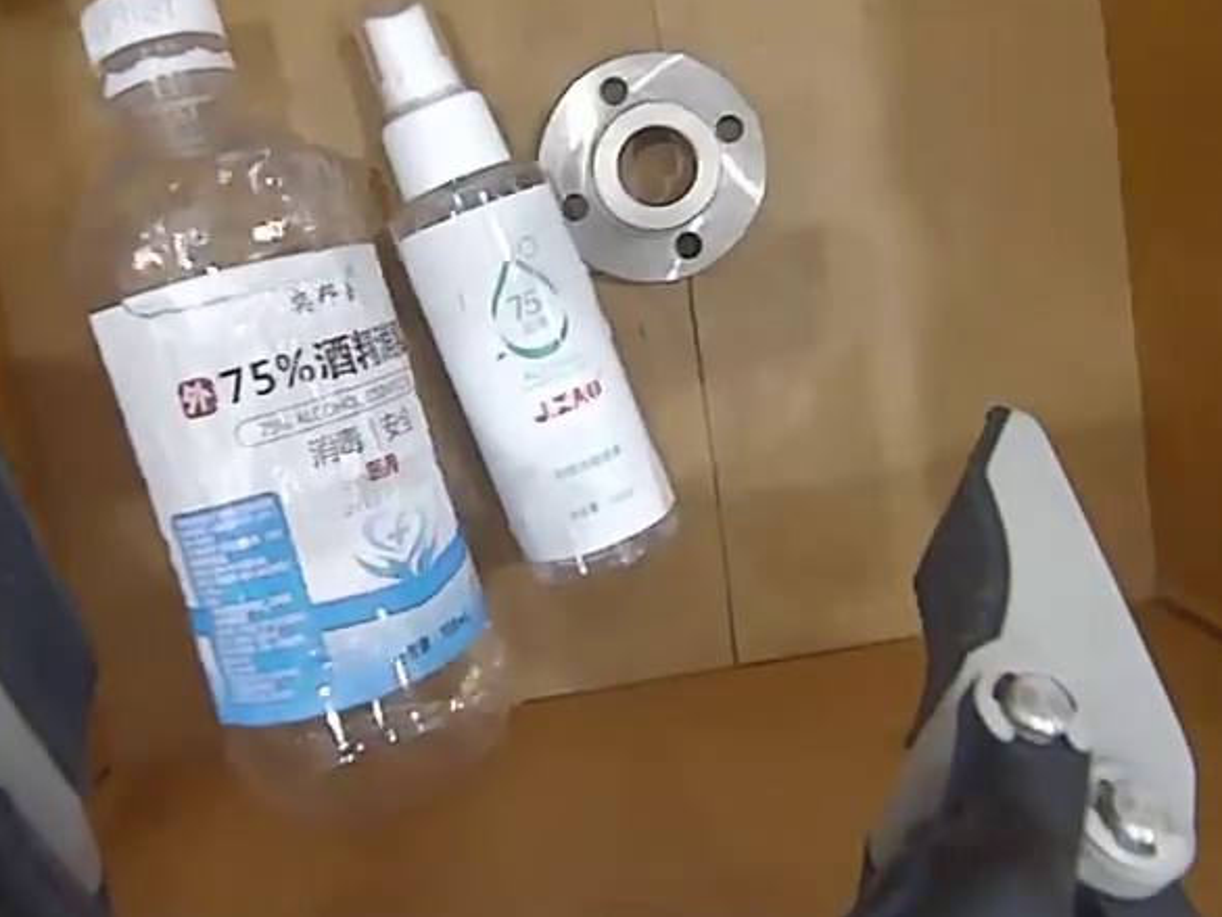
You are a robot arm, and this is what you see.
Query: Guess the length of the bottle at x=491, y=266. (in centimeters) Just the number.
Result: 13.8
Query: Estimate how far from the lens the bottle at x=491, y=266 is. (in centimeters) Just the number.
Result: 21.8
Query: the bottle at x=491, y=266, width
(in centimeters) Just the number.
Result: 3.6
